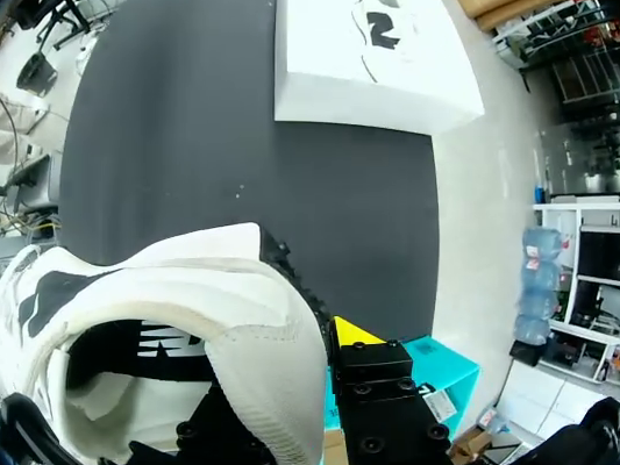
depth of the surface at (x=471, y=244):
145.2 cm.
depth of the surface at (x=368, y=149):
38.8 cm.
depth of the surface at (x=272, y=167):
35.2 cm.
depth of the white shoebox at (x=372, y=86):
23.8 cm.
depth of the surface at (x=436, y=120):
33.2 cm.
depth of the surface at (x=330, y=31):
36.0 cm.
